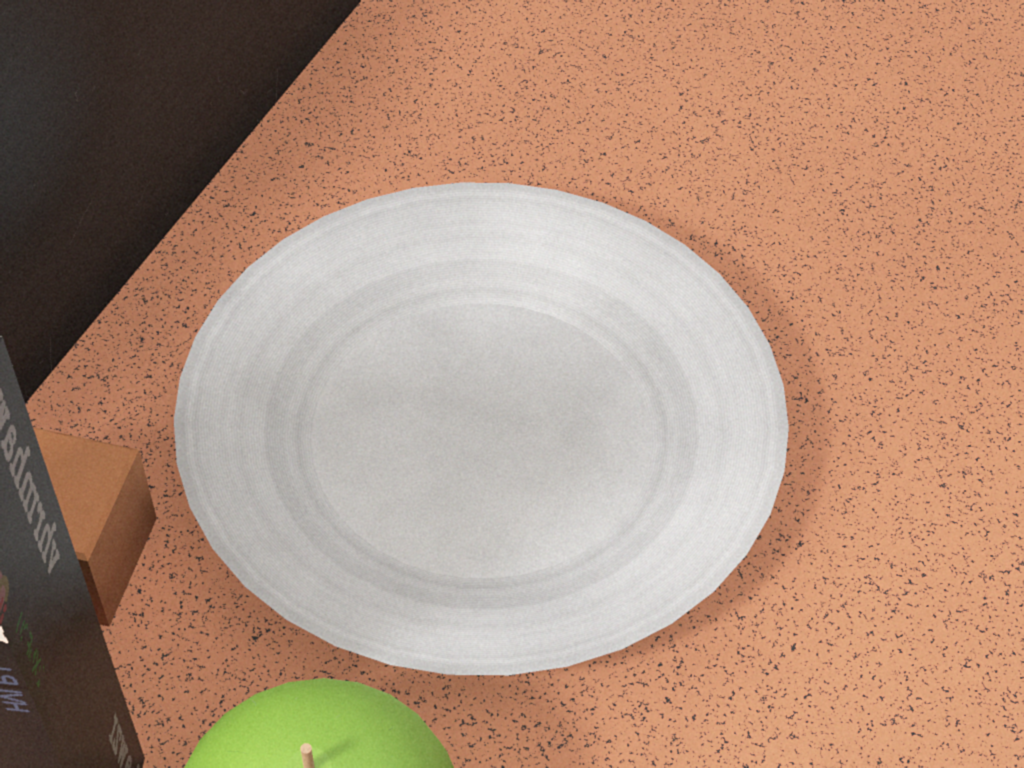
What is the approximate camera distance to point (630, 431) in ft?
1.75

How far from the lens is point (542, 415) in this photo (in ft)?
1.76

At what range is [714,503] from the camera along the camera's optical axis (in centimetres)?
50.5

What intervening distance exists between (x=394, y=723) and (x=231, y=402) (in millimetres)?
147

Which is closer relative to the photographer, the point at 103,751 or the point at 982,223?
the point at 103,751

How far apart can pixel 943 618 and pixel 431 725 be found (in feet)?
0.50

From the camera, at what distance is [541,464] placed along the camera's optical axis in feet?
1.72

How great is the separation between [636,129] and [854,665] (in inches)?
8.74

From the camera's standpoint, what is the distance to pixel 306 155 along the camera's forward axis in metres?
0.61

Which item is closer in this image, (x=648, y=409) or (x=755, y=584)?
(x=755, y=584)

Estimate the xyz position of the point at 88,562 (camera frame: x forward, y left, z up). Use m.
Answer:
(0.463, 0.114, -0.048)

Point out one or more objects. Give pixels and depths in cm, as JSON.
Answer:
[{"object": "plate", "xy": [481, 429], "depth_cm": 53.2}]

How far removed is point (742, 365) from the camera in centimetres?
53.3

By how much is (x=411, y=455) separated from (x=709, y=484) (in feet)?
0.30

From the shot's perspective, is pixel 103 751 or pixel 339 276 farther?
pixel 339 276

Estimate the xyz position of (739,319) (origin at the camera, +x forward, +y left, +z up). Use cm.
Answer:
(54.2, -7.2, 2.0)

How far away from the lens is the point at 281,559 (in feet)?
1.60

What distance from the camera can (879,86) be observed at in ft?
2.09
